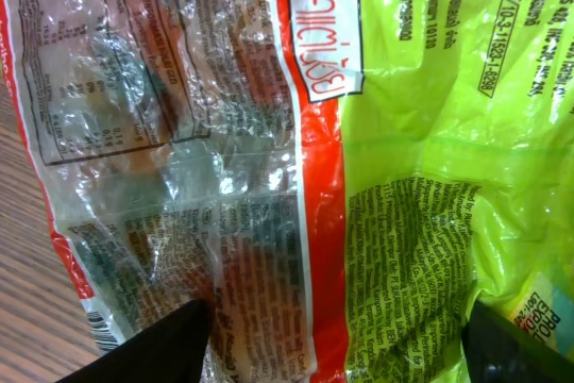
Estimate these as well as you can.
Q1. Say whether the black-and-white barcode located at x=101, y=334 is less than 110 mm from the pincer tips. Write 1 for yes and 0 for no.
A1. 1

